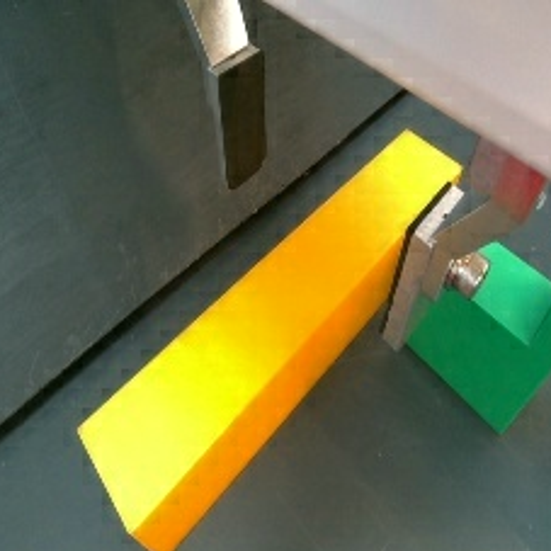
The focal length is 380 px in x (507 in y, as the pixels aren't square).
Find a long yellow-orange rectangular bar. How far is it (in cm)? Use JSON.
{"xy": [171, 440], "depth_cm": 13.2}
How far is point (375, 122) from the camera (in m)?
0.282
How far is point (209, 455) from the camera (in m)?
0.134
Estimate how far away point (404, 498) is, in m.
0.159
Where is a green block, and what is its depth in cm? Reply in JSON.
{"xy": [496, 348], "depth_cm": 15.2}
